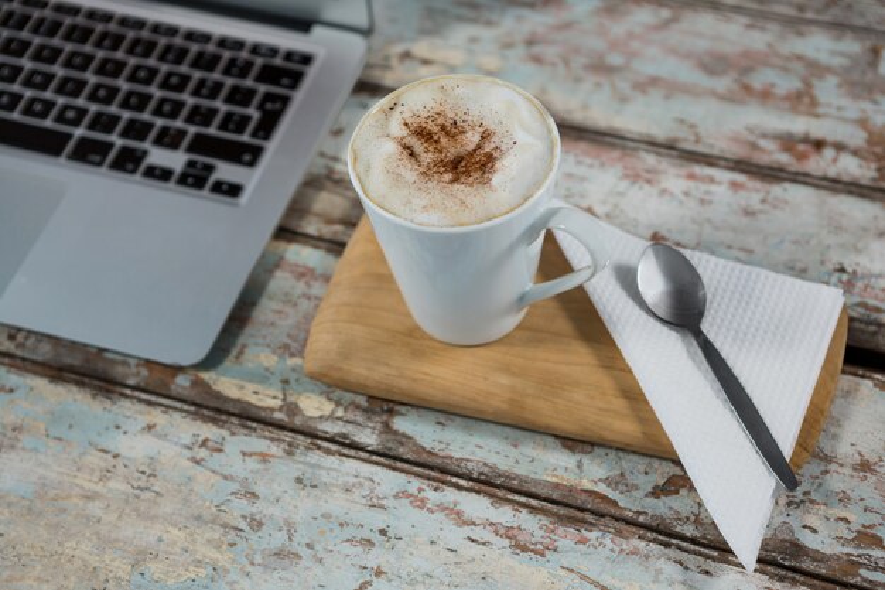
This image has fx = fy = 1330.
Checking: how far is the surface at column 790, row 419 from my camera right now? The camera sees the surface at column 790, row 419 at a depth of 596 mm.
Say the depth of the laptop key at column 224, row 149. The estimated depth of the laptop key at column 224, row 149 from the camera is 700 mm.
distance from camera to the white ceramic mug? The depth at the white ceramic mug is 567 mm.
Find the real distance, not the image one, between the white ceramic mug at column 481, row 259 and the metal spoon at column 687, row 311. A straight line from the white ceramic mug at column 481, row 259 to the metal spoon at column 687, row 311 would be 116 mm long.
